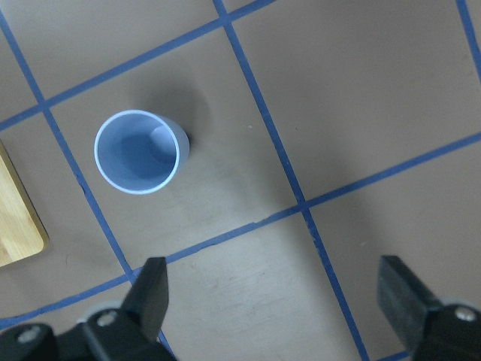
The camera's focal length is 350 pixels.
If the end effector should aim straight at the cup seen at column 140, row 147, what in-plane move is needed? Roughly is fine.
left by 6 in, then up by 1 in
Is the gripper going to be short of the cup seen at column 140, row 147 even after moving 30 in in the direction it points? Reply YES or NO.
NO
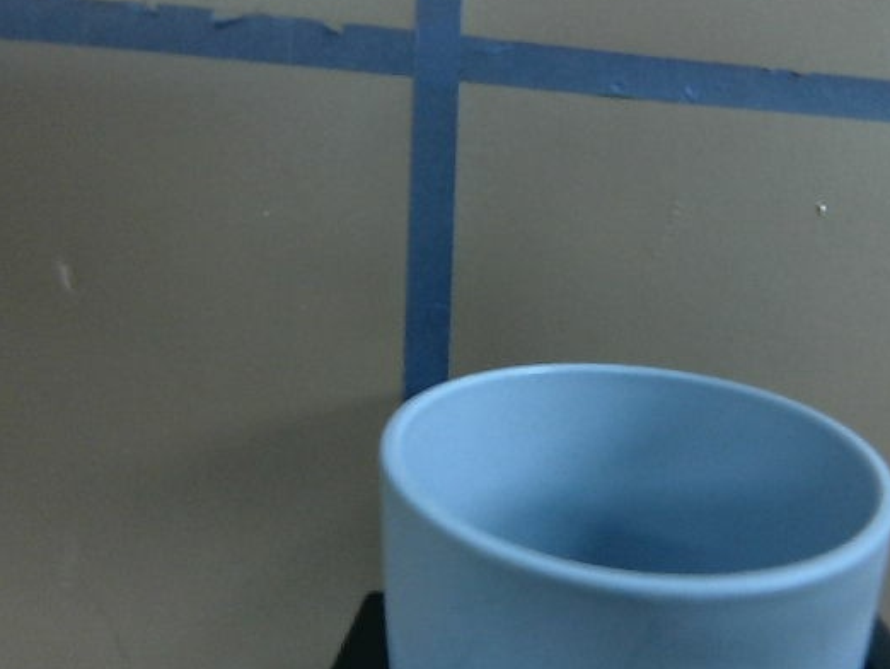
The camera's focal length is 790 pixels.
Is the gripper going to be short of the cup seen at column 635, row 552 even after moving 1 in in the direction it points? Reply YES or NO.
NO
